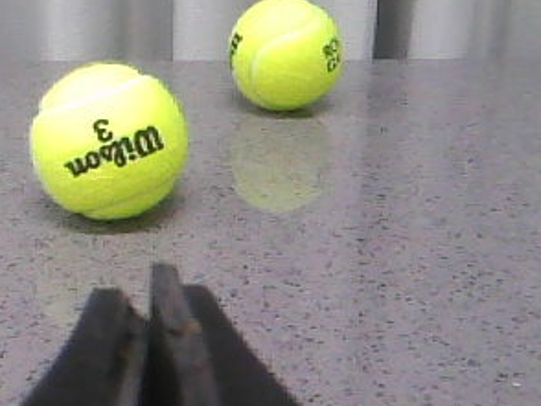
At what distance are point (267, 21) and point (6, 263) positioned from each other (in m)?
0.24

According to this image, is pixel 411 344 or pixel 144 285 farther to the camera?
pixel 144 285

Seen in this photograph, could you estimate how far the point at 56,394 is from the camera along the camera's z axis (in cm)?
8.9

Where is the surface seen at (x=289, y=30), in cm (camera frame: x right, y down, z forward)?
(1.1, -10.0, 52.3)

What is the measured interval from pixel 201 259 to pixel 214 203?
60mm

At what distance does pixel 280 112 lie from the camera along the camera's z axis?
1.816 feet

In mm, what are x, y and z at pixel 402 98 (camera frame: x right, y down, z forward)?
(83, -67, 592)

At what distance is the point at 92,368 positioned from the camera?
96 millimetres

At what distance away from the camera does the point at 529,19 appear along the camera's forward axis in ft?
2.35

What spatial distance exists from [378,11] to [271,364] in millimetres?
447

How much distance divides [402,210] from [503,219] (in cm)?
4.3

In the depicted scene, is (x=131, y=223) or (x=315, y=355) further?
(x=131, y=223)

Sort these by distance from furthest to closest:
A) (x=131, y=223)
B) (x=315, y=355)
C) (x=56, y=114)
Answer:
(x=131, y=223) > (x=56, y=114) > (x=315, y=355)

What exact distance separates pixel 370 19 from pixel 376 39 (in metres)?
0.03

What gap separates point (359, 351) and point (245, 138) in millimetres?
218

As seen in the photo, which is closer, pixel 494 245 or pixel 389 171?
pixel 494 245

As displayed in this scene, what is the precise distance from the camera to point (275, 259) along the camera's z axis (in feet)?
1.21

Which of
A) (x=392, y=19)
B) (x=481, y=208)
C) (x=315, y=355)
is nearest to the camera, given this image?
(x=315, y=355)

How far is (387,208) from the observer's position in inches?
16.66

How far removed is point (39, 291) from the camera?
33.5 cm

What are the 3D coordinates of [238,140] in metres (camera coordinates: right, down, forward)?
(-0.018, -0.035, 0.504)

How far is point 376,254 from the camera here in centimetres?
37.9

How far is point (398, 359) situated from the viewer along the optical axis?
308mm
